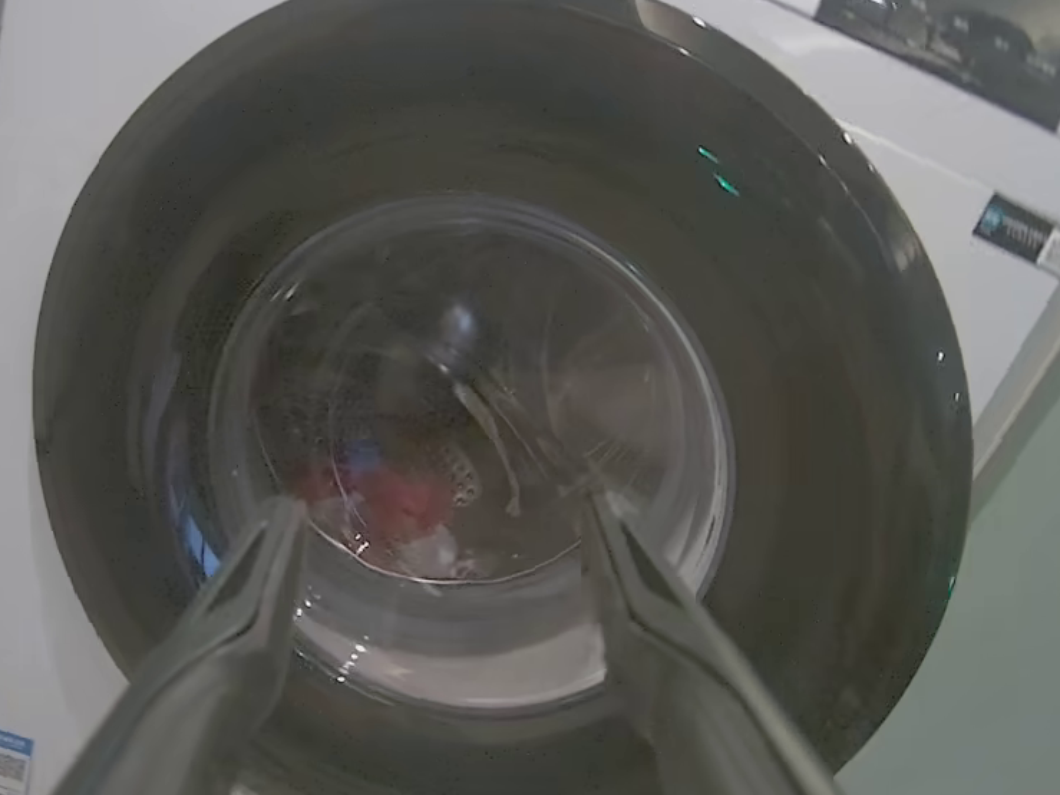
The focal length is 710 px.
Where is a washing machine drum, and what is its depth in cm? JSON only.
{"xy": [488, 266], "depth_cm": 41.2}
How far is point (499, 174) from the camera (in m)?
0.362
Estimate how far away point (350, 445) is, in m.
0.469
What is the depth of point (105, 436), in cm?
41.0
